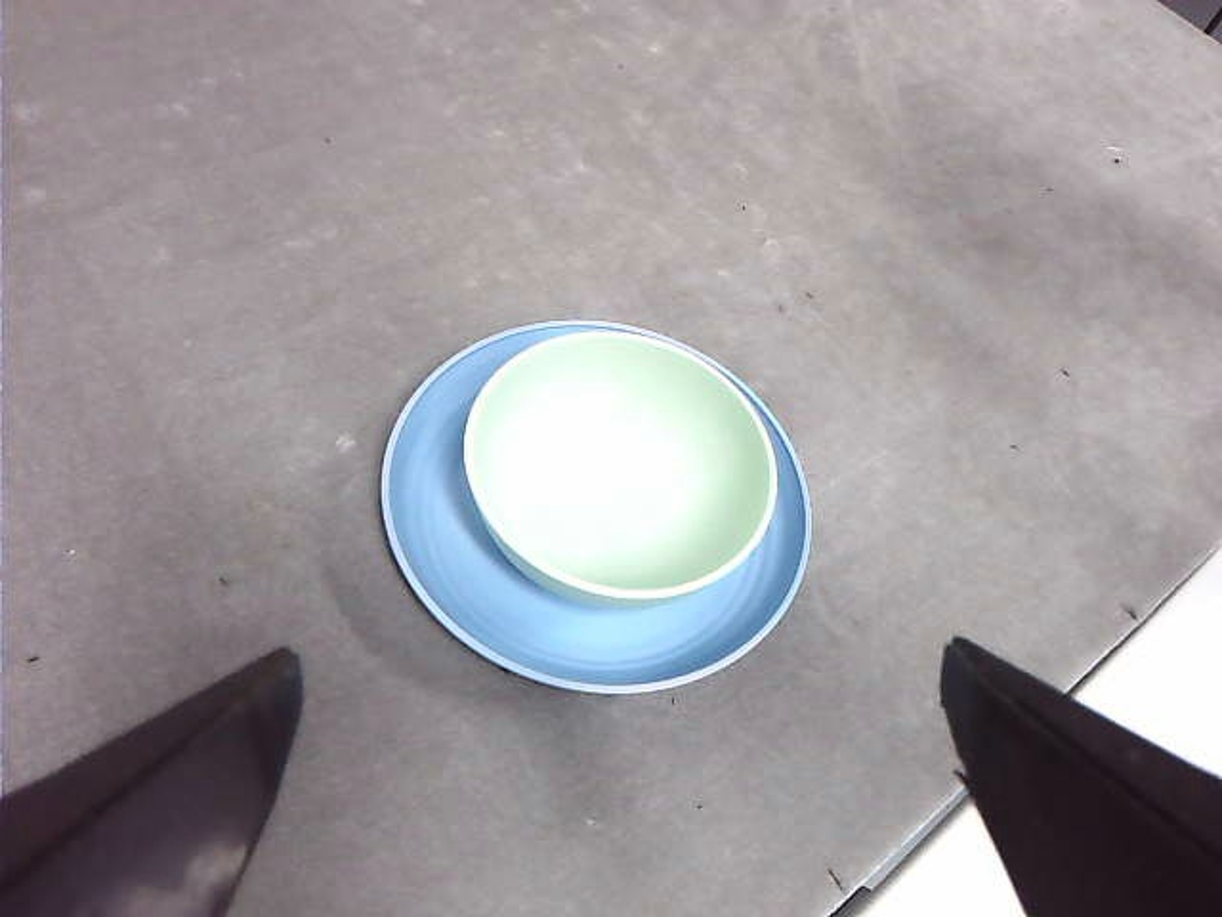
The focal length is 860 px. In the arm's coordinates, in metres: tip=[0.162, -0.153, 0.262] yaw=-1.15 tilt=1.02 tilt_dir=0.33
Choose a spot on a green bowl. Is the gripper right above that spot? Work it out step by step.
Green bowl: at (621, 463)
Going straight down, the gripper lands: below the image
Error right in the image ≈ 0.032 m
Error up in the image ≈ 0.211 m
Image right, in the arm's axes = (cos(yaw), sin(yaw)) = (cos(-1.15), sin(-1.15)) = (0.408, -0.913)
Image up, in the arm's axes = (-sin(yaw), cos(yaw)) = (0.913, 0.408)
Move = error right × image right + error up × image up = 0.032 × (0.408, -0.913) + 0.211 × (0.913, 0.408) = (0.206, 0.057) m
Target = tip + move = (0.162, -0.153) + (0.206, 0.057) = (0.368, -0.096) m
Length of the move = √(0.206² + 0.057²) = 0.214 m
Lined up (within 0.02 m)? 0.214 ≥ 0.02, so no
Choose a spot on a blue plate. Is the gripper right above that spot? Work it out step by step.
Blue plate: at (558, 640)
Going straight down, the gripper lands: below the image
Error right in the image ≈ 0.005 m
Error up in the image ≈ 0.115 m
Image right, in the arm's axes = (cos(yaw), sin(yaw)) = (cos(-1.15), sin(-1.15)) = (0.408, -0.913)
Image up, in the arm's axes = (-sin(yaw), cos(yaw)) = (0.913, 0.408)
Move = error right × image right + error up × image up = 0.005 × (0.408, -0.913) + 0.115 × (0.913, 0.408) = (0.107, 0.042) m
Target = tip + move = (0.162, -0.153) + (0.107, 0.042) = (0.269, -0.111) m
Length of the move = √(0.107² + 0.042²) = 0.115 m
Lined up (within 0.02 m)? 0.115 ≥ 0.02, so no
